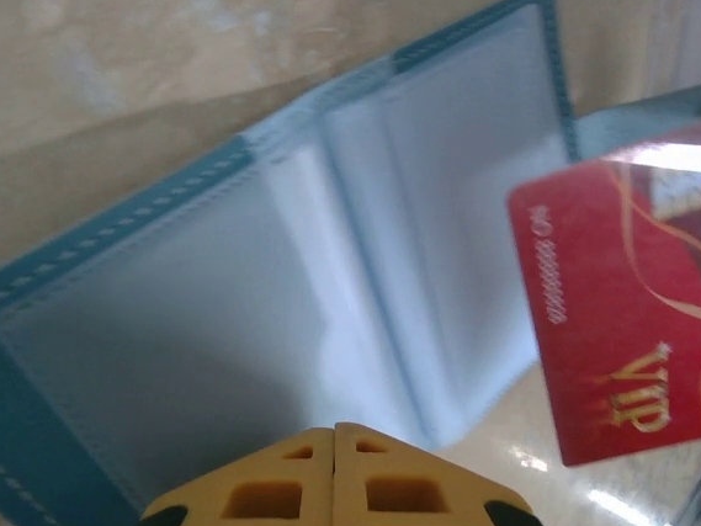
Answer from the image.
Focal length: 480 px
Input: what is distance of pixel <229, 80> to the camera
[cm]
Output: roughly 9 centimetres
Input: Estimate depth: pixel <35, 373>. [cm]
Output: roughly 7 centimetres
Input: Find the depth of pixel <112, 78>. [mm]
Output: roughly 74 millimetres
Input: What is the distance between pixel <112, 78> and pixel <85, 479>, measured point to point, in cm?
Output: roughly 7 centimetres
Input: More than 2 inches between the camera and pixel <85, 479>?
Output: yes
